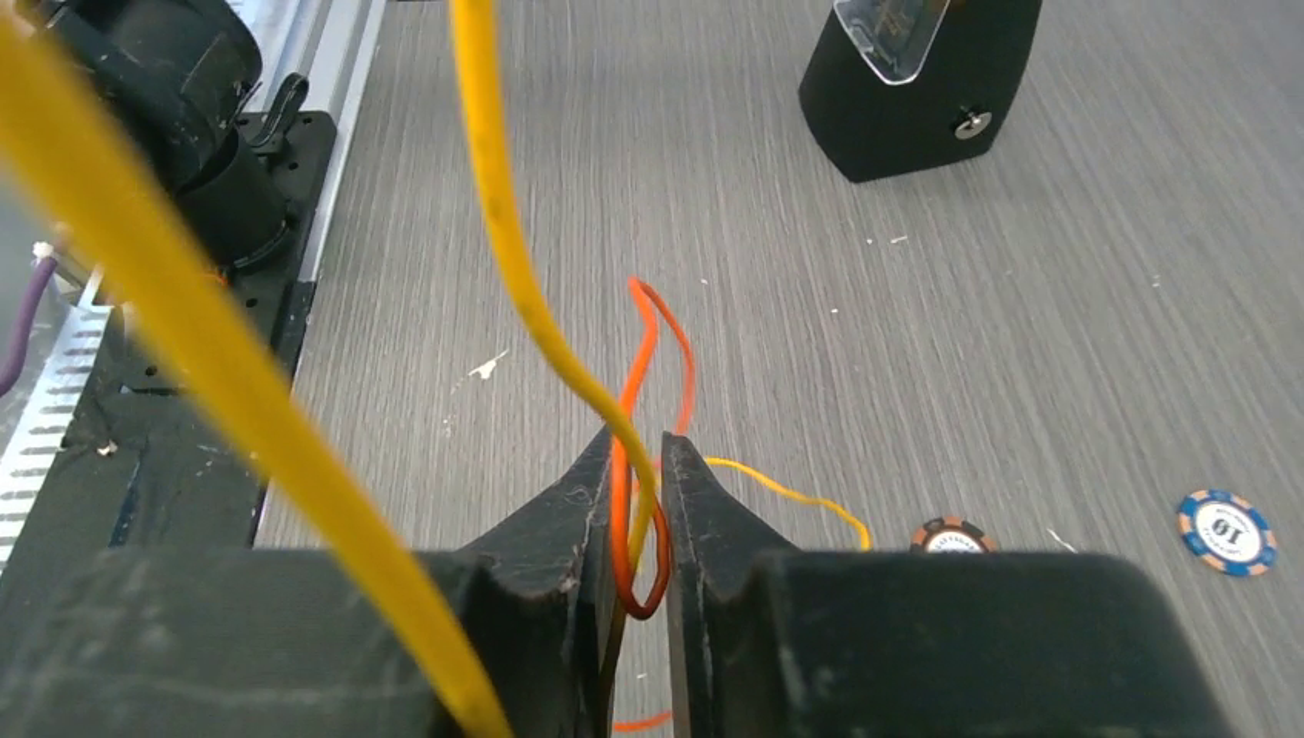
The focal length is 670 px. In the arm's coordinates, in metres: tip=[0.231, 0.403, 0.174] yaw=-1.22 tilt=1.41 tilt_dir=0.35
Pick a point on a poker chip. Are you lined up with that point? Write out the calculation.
Poker chip: at (1224, 529)
Where the gripper would land if lowered straight down: (638, 597)
Error right in the image: about 0.272 m
Error up in the image: about 0.030 m
Image right, in the arm's axes = (cos(yaw), sin(yaw)) = (cos(-1.22), sin(-1.22)) = (0.344, -0.939)
Image up, in the arm's axes = (-sin(yaw), cos(yaw)) = (0.939, 0.344)
Move = error right * image right + error up * image up = 0.272 * (0.344, -0.939) + 0.030 * (0.939, 0.344) = (0.122, -0.245) m
New position = tip + move = (0.231, 0.403) + (0.122, -0.245) = (0.353, 0.158) m
Distance to move = sqrt(0.122^2 + (-0.245)^2) = 0.274 m
Lined up (within 0.02 m)? 0.274 >= 0.02, so no
